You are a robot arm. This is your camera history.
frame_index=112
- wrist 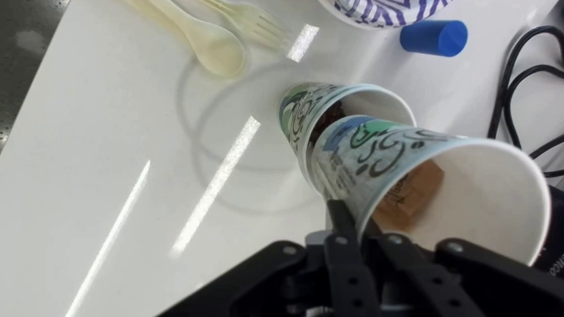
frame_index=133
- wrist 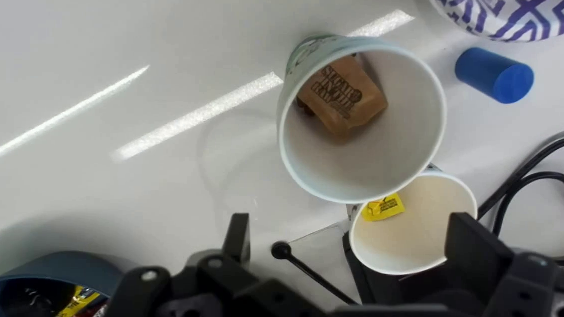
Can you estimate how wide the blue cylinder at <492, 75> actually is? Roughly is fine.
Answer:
0.03 m
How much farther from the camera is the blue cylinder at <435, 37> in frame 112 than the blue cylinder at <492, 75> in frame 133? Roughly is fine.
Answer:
0.05 m
